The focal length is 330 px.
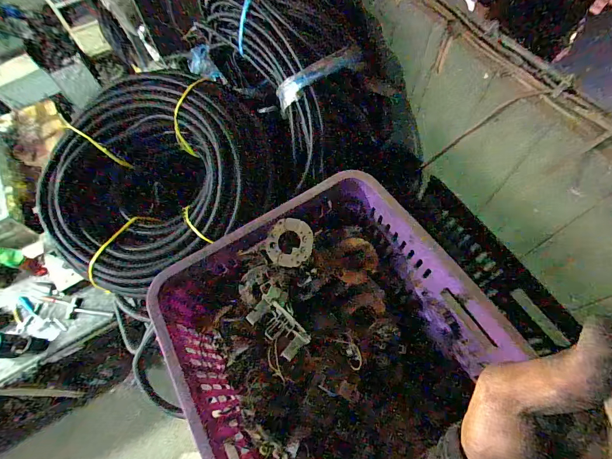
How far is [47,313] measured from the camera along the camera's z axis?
1.94 meters

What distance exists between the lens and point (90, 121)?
61.0 centimetres

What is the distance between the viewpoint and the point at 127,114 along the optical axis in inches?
25.39

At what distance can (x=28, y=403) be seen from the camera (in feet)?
7.01

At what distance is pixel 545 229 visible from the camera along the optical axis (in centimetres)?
41.8

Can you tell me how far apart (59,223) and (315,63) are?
503 mm

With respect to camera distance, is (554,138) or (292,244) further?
(292,244)

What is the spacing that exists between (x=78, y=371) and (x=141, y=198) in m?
2.23

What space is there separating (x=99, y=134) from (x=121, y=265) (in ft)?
0.81

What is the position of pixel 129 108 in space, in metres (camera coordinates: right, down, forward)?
(-0.339, -0.232, 0.644)

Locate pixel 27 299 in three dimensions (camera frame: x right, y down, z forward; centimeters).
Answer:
(-160.6, 40.4, 193.0)

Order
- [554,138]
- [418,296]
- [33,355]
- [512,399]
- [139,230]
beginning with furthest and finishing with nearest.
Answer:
[33,355] → [139,230] → [418,296] → [554,138] → [512,399]

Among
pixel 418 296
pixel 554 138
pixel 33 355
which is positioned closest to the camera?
pixel 554 138

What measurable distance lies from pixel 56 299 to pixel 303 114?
6.741 ft

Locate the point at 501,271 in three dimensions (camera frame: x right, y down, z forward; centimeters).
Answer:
(31.6, 6.8, 53.6)

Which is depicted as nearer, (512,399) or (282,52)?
(512,399)

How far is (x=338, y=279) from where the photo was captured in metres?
0.53

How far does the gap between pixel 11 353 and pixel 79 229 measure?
71.19 inches

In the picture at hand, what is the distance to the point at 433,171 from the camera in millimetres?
572

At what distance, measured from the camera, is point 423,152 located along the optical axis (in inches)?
22.17

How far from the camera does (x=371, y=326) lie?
53.5cm

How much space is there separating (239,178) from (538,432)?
47.7cm
